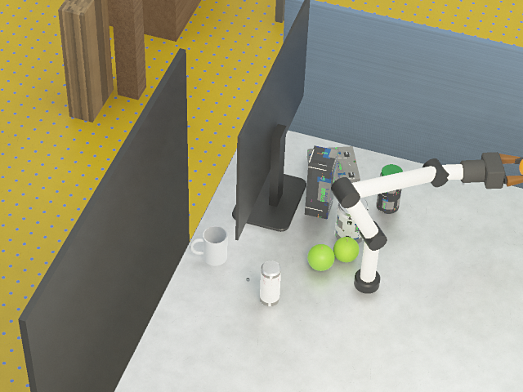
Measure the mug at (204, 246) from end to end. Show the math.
Physical size ≈ 10.3 cm
Edges: (189, 246), (226, 246)
Size in pixels = 226 - 189 = 37 px
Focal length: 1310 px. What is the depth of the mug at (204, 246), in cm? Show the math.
Distance = focal length · physical size / size in pixels = 1310 · 10.3 / 37 = 364.7 cm
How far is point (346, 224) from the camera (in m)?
3.61
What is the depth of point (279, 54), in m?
3.42
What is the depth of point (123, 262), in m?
3.84
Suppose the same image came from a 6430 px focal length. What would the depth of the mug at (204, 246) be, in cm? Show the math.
Distance = focal length · physical size / size in pixels = 6430 · 10.3 / 37 = 1790.0 cm
